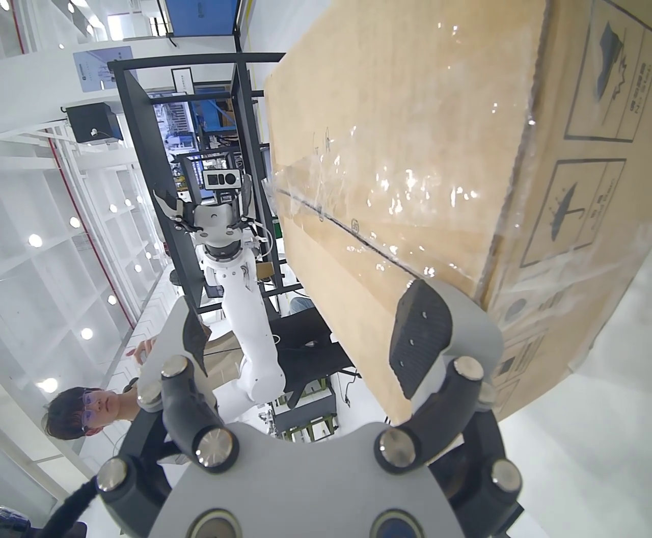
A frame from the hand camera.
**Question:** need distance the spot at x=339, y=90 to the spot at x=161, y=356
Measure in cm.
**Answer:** about 14.9 cm

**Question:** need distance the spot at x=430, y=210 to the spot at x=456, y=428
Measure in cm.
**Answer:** about 7.1 cm

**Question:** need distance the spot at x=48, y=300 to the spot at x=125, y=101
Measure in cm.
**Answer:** about 359.0 cm

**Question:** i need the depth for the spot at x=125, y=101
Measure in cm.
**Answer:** about 63.7 cm

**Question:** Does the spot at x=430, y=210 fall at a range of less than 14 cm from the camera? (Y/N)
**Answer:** Y

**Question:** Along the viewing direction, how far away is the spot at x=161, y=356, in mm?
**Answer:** about 84 mm

